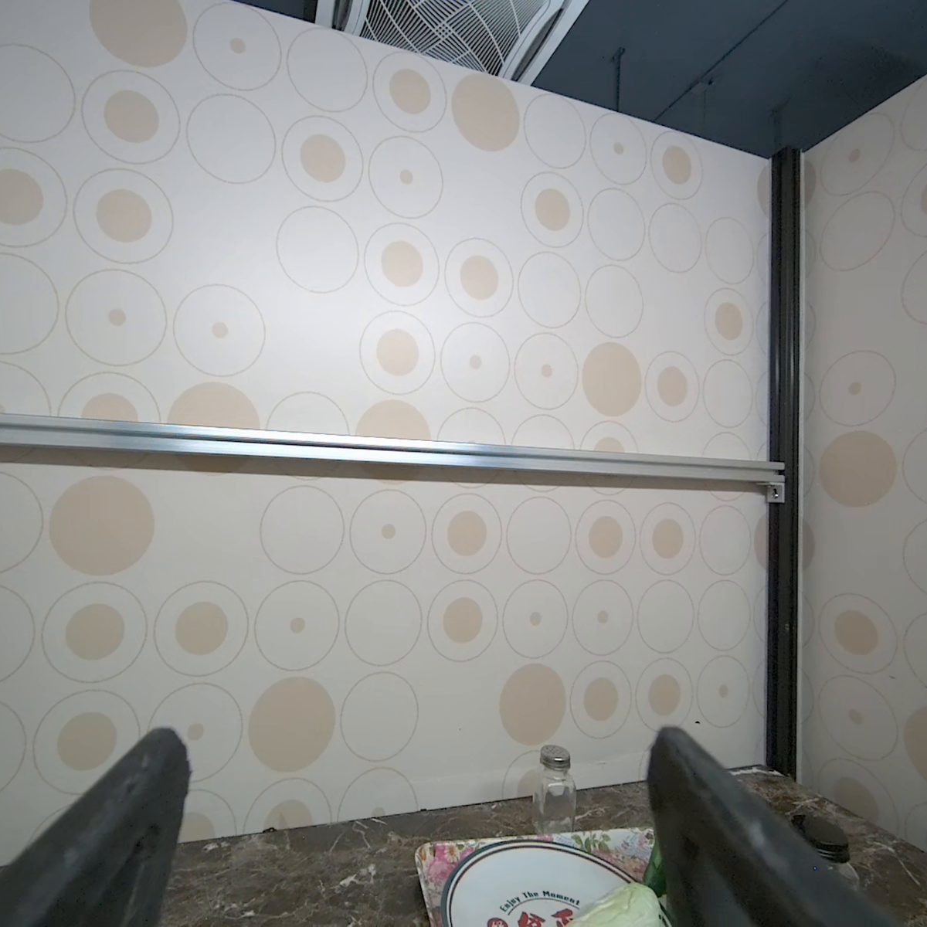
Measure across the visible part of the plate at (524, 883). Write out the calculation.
Actual size ≈ 17.2 cm
Opposite edges: (446, 883), (626, 883)
Apparent size = 626 − 446 = 180 px
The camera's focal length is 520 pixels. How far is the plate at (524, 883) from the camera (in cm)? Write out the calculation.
Depth = focal length × actual size ÷ apparent size = 520 × 17.2 ÷ 180 = 49.7 cm
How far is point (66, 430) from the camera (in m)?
0.562
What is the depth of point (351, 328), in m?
0.677
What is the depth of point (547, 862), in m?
0.522
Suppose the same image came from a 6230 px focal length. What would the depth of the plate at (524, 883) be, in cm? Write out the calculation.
Depth = focal length × actual size ÷ apparent size = 6230 × 17.2 ÷ 180 = 595.3 cm
